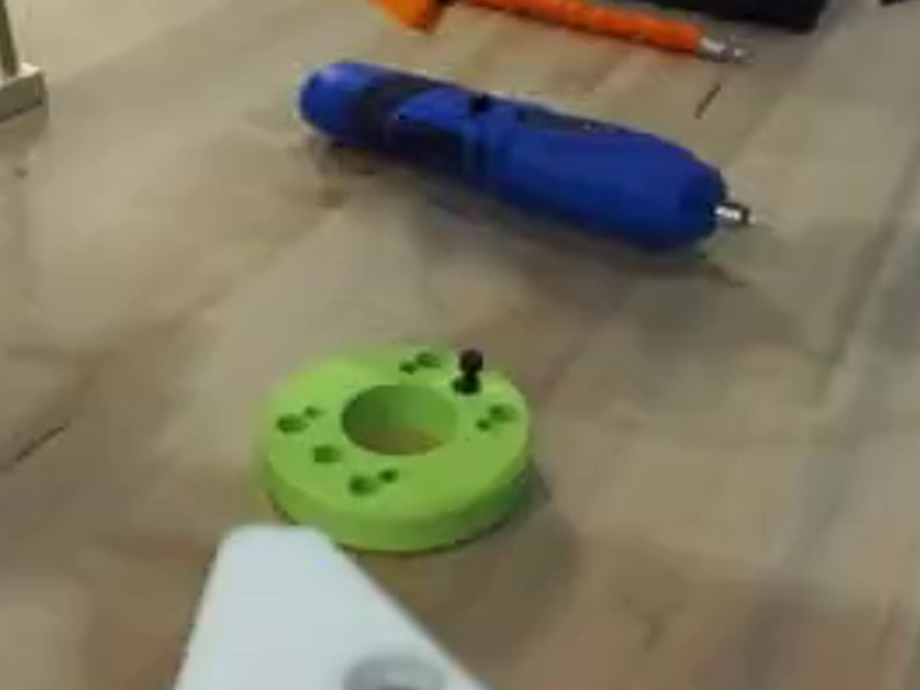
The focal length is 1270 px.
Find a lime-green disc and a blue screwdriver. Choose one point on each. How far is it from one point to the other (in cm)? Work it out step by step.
Lime-green disc: at (400, 457), depth: about 40.1 cm
Blue screwdriver: at (578, 169), depth: about 53.7 cm
Difference across the image: about 12.6 cm
Depth difference = 53.7 - 40.1 = 13.6 cm
Straight-line distance = sqrt(difference across the image^2 + depth difference^2) = sqrt(12.6^2 + 13.6^2) = 18.5 cm
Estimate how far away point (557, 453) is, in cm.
44.0
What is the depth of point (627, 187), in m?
0.529
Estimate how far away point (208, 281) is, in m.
0.507
